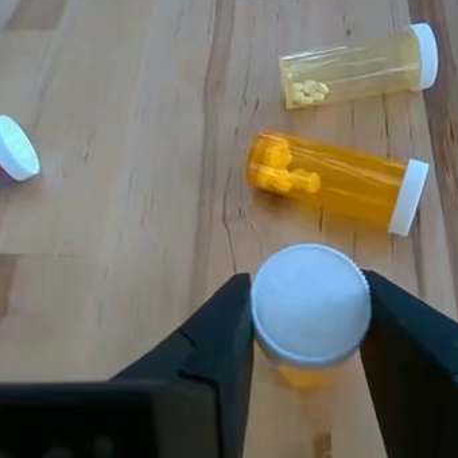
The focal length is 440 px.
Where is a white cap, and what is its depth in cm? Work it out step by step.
Position in the image: (309, 288)
Edges: (311, 244), (311, 367)
Size in the image = 367 - 244 = 123 px
Real size ≈ 2.6 cm
Distance = focal length × real size / size in the image = 440 × 2.6 / 123 = 9.3 cm
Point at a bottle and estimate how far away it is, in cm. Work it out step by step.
Position in the image: (345, 181)
Edges: (248, 157), (419, 200)
Size in the image = √((419 - 248)² + (200 - 157)²) = 176 px
Real size ≈ 6.4 cm
Distance = focal length × real size / size in the image = 440 × 6.4 / 176 = 16.0 cm
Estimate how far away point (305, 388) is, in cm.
14.1
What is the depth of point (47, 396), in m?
0.04
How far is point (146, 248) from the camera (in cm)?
16.7
